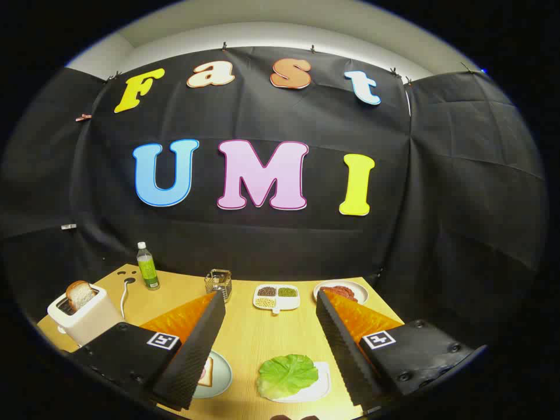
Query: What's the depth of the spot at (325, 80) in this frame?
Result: 29.5 inches
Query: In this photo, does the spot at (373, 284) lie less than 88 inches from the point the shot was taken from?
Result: yes
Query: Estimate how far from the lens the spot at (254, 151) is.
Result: 29.5 inches
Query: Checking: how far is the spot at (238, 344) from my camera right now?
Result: 14.4 inches
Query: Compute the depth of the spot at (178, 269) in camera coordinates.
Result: 30.0 inches
